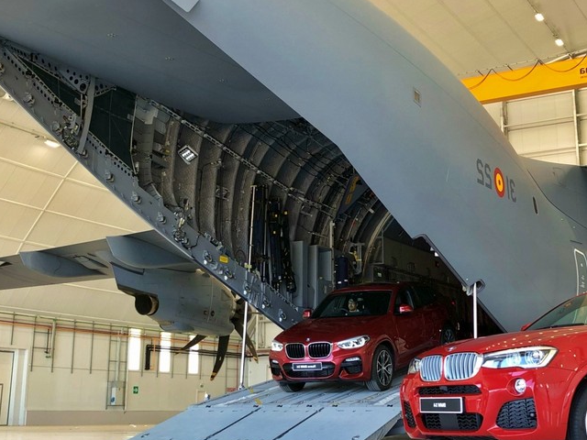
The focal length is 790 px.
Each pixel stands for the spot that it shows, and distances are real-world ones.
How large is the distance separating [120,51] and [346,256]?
17.6 ft

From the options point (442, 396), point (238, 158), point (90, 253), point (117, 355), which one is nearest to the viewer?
point (442, 396)

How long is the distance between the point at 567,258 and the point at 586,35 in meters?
19.1

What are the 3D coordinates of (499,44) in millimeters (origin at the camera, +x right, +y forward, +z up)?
(6804, 25759, 5802)

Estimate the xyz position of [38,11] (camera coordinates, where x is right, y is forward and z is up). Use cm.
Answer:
(-234, 751, 193)

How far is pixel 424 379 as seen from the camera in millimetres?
5826

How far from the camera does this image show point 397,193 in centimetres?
718

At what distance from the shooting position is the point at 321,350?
970 centimetres

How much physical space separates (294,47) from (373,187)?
1468 millimetres

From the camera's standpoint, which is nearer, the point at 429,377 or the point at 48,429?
the point at 429,377

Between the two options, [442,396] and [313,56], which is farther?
[313,56]

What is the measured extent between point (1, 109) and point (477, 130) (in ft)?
66.4

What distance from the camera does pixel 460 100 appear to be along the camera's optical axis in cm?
824

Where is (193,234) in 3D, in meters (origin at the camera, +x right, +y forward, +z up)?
(-1.22, 9.85, -0.18)

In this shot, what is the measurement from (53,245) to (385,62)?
934 inches

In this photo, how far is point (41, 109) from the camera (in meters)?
8.50

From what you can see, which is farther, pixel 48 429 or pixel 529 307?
pixel 48 429

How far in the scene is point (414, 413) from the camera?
19.2 ft

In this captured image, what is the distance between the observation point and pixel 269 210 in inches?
439

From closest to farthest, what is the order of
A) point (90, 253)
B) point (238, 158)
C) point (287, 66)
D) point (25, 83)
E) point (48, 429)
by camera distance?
point (287, 66)
point (25, 83)
point (238, 158)
point (90, 253)
point (48, 429)

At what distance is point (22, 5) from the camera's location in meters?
7.37

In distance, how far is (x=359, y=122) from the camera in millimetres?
6881

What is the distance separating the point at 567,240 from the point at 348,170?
3.51 metres
